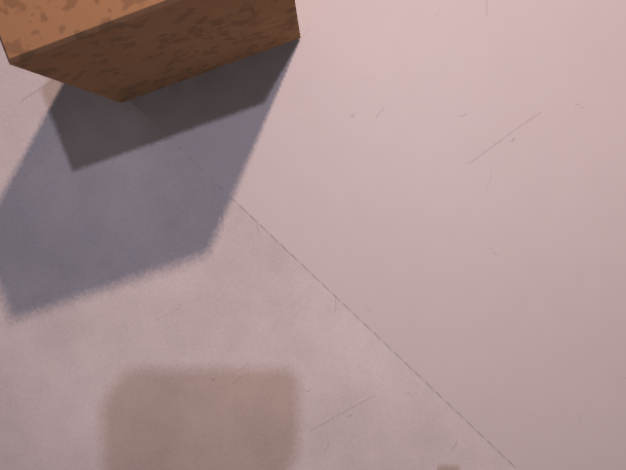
Q1. depth of the box at 135,15
A1. about 11.0 centimetres

Q2. Pixel 182,31 and pixel 603,37: which one is nearer to the camera?
A2. pixel 182,31

Q3. Please compute the straight-line distance between pixel 166,433 and the box at 135,15.
A3. about 14.4 centimetres

Q4. What distance separates pixel 96,299 from the camera?
A4. about 18.4 centimetres

